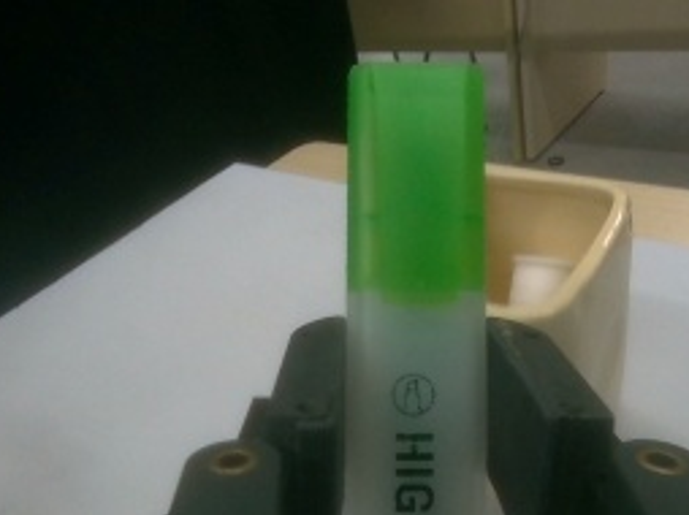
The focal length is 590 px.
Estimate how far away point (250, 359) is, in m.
0.36
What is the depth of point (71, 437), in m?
0.34
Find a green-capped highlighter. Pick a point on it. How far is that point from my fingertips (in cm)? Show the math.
Where the fingertips would meet: pixel (409, 359), depth ≈ 11.2 cm
Green-capped highlighter: pixel (416, 345), depth ≈ 8.2 cm
Ahead = object depth - fingertip depth = 8.2 - 11.2 = -3.0 cm
Right of the fingertips ≈ -0.1 cm
Down from the fingertips ≈ -0.4 cm
Straight-line distance = sqrt(ahead^2 + right^2 + down^2) = sqrt((-3.0)^2 + (-0.1)^2 + (-0.4)^2) = 3.0 cm
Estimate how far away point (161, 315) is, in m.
0.42
